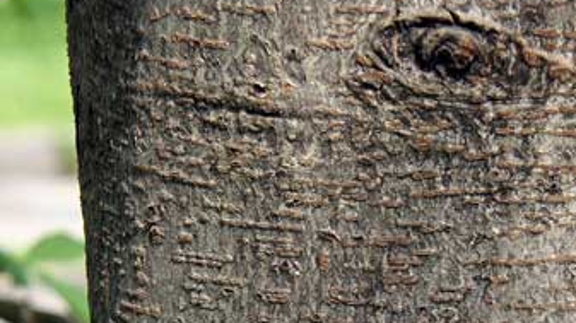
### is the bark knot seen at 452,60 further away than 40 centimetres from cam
Yes.

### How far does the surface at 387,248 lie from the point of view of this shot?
About 91.2 centimetres from the camera.

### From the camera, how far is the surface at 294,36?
Maybe 91.2 centimetres.

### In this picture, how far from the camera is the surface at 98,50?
Roughly 97.1 centimetres from the viewpoint.

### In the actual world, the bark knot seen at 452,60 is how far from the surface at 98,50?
It comes to 14.3 centimetres.

